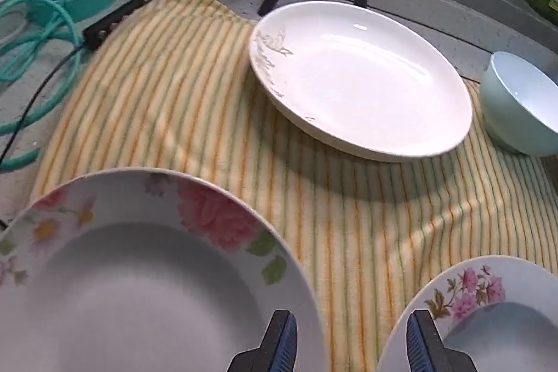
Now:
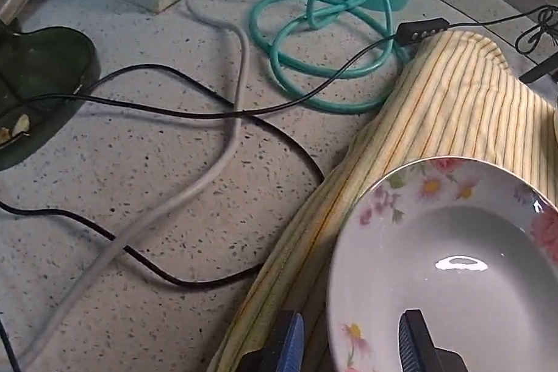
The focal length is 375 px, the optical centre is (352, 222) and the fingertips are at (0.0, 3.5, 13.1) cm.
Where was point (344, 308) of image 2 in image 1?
out of view
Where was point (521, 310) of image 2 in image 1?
[207, 319]
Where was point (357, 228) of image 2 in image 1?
out of view
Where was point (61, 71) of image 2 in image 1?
out of view
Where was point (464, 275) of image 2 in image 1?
[124, 302]
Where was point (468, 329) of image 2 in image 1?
[140, 364]
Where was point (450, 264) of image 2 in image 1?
[106, 296]
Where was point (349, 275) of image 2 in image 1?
out of view
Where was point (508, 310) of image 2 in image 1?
[188, 326]
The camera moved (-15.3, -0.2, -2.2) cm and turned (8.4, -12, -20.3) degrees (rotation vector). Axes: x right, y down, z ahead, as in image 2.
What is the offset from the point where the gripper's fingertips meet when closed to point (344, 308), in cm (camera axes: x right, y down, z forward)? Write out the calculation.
Match in image 1: out of view, so can't triangulate
Depth by eye ≈ 14.1 cm
Right of the camera = (x − centre x) × depth / focal length = (344 − 352) × 14.1 / 375 = -0.3 cm
Down from the camera = (y − centre y) × depth / focal length = (308 − 222) × 14.1 / 375 = 3.2 cm
Offset = (right, down, depth) − fingertips = (-0.3, 3.2, 14.1) − (0.0, 3.5, 13.1) = (-0.3, -0.3, 1.0) cm
If I closed now, would that point be between the fingertips? maybe
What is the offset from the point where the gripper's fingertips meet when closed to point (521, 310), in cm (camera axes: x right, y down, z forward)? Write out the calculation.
Match in image 1: (207, 319)
Lens distortion: too large to triangulate
Depth by eye ≈ 20.2 cm
Right of the camera ≈ 10.0 cm
Down from the camera ≈ 5.2 cm
Offset = (right, down, depth) − fingertips = (10.0, 5.2, 20.2) − (0.0, 3.5, 13.1) = (10.0, 1.7, 7.1) cm
If I closed now, would that point be between the fingertips? no
